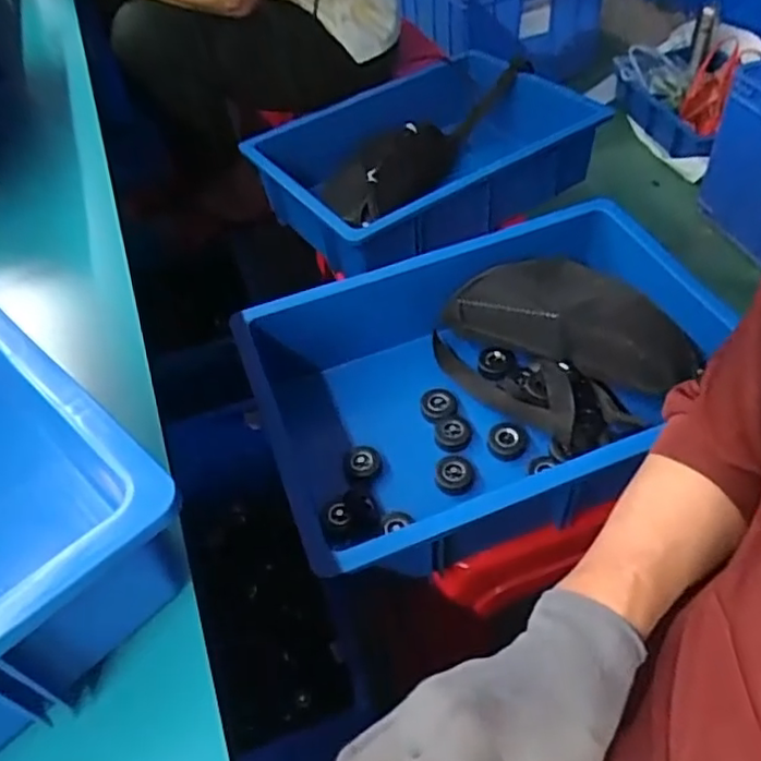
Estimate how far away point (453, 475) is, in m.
0.66
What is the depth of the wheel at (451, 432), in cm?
70.0
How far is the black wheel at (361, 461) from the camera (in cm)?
68.6
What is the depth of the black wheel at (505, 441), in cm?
68.4
